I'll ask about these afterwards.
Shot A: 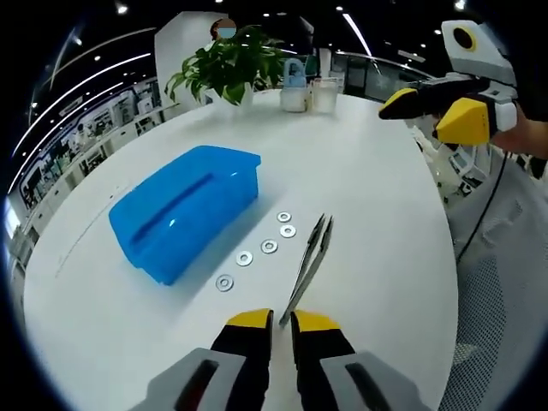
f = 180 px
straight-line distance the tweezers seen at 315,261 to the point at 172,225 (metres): 0.127
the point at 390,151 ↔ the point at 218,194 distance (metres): 0.379
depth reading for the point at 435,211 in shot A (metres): 0.204
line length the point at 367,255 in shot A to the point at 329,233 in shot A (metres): 0.047
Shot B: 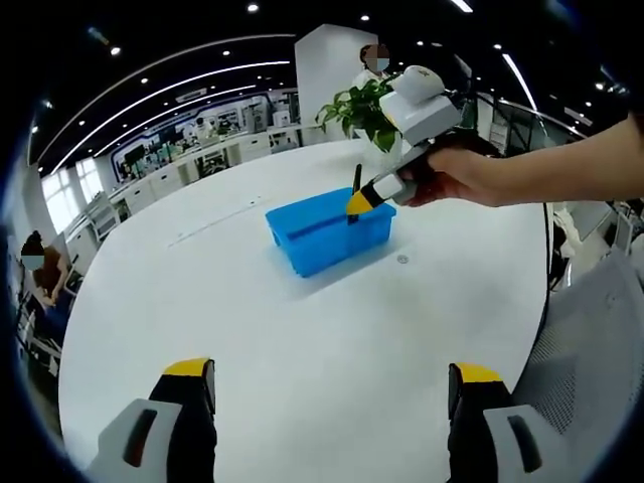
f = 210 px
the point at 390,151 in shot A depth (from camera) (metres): 0.341
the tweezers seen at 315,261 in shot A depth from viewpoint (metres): 0.159
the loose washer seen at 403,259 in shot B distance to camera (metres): 0.296
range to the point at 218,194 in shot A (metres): 0.162
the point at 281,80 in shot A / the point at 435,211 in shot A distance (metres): 0.581
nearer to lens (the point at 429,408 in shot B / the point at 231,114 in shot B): point at 429,408 in shot B
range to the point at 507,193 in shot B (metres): 0.143
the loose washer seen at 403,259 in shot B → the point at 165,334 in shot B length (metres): 0.357
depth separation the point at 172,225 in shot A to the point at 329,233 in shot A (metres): 0.059
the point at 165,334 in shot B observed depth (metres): 0.210
